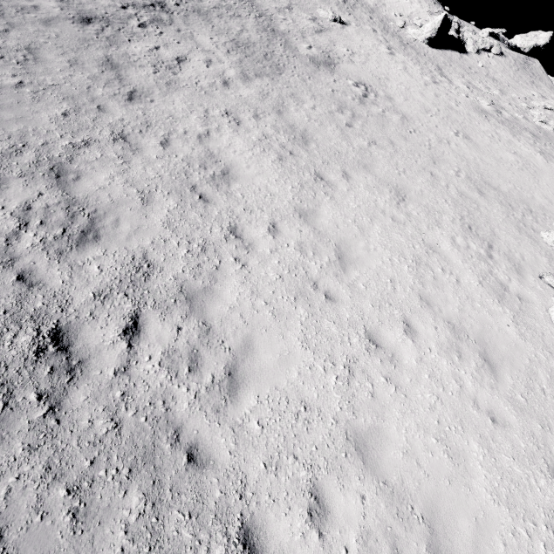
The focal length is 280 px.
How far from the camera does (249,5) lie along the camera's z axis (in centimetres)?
1849

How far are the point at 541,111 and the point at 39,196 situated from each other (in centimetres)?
3198

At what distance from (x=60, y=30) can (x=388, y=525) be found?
51.7 feet

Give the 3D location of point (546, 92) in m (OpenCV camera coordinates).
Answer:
(26.14, -17.85, 27.10)

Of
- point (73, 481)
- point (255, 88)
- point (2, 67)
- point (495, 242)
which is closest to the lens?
point (73, 481)

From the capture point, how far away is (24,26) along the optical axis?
8.62 m

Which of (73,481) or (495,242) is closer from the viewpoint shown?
(73,481)

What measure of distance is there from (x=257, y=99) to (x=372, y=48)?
655 inches

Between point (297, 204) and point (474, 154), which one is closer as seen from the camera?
point (297, 204)

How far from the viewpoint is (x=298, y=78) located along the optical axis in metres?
13.9

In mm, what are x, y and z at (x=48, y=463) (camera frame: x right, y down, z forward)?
(-2935, 2398, 3582)

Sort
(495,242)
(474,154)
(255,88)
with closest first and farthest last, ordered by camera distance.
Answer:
(495,242)
(255,88)
(474,154)

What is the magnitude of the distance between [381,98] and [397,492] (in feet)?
57.2

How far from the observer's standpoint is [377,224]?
8.70 meters

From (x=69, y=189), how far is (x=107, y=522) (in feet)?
20.1

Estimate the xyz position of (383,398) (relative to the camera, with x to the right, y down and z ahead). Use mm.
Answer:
(2106, 2402, 5534)

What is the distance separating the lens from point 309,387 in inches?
209

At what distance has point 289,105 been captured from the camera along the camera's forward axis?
11952 mm

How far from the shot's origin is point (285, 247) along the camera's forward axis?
7.22 m

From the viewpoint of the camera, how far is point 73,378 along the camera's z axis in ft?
13.9

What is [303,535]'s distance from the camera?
13.3 feet

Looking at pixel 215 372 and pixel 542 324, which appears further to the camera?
pixel 542 324

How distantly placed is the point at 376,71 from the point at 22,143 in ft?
65.3
